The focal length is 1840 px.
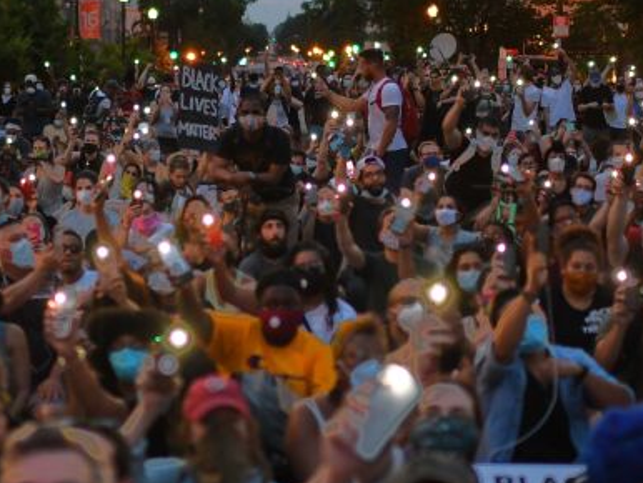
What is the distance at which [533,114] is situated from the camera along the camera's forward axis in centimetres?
2452

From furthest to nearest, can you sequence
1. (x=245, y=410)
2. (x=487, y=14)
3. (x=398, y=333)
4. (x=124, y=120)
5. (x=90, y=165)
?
(x=487, y=14), (x=124, y=120), (x=90, y=165), (x=398, y=333), (x=245, y=410)

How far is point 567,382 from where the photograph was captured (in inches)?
302

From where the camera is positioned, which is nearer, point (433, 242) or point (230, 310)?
point (230, 310)

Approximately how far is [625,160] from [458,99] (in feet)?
17.7

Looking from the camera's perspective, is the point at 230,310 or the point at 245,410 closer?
the point at 245,410

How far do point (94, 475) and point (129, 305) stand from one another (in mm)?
4719

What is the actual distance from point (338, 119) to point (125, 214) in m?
9.54

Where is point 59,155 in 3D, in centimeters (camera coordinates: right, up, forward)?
(-295, 96, 2055)

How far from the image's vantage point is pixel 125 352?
769cm

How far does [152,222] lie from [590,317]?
290 cm

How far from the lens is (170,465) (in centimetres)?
600

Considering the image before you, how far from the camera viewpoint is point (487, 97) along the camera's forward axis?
83.6ft

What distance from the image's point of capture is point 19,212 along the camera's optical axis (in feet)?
45.4

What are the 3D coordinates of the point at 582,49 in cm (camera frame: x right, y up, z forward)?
(760, 563, 5430)

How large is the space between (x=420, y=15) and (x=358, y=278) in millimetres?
60173

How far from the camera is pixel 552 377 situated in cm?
766

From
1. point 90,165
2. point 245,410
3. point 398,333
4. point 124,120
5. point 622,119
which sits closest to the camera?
point 245,410

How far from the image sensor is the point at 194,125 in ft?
55.0

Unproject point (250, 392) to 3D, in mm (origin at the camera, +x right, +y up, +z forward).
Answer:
(-297, -633, 7737)

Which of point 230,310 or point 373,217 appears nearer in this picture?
point 230,310

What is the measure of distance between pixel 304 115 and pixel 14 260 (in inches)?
760

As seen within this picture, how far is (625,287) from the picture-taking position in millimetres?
8960
